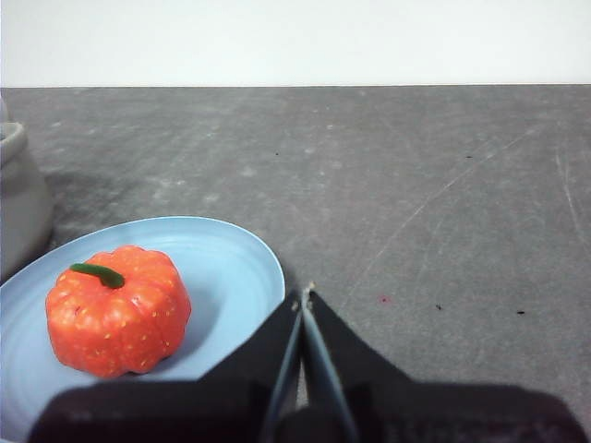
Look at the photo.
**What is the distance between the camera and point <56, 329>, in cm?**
22.1 centimeters

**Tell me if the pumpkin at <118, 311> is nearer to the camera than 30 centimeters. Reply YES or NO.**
YES

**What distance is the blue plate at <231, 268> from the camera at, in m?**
0.322 meters

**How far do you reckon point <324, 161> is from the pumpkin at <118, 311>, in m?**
0.306 meters

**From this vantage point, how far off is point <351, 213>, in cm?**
38.5 centimeters

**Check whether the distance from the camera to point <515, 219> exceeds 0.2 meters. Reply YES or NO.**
YES

